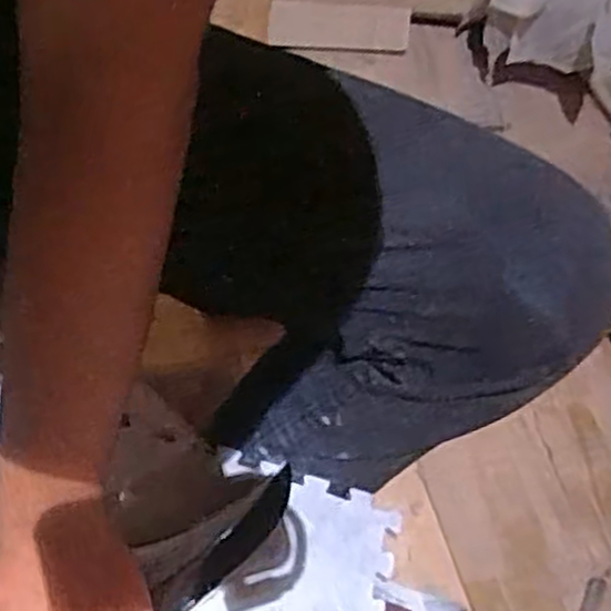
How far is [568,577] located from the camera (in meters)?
0.956

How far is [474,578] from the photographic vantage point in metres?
0.945

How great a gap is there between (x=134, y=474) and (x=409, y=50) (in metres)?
1.036

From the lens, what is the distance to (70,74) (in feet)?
0.993

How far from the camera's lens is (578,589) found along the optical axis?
947mm

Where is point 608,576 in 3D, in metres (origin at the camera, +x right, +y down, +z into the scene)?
(0.330, 0.303, 0.950)

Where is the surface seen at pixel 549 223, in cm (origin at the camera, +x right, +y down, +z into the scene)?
(11.7, -3.9, 43.4)

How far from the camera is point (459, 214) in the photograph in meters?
0.428

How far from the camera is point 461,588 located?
0.935m

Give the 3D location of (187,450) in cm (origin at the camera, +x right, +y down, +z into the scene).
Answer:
(-7.8, 9.6, 52.6)

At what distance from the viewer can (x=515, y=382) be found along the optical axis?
44.4cm

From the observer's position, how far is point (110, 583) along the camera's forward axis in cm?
39.9

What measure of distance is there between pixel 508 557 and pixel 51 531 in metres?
0.697

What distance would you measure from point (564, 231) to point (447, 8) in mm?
981

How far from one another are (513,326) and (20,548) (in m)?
0.265

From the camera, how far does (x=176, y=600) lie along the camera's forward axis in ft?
1.443

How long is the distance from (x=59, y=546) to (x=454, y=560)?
0.656 metres
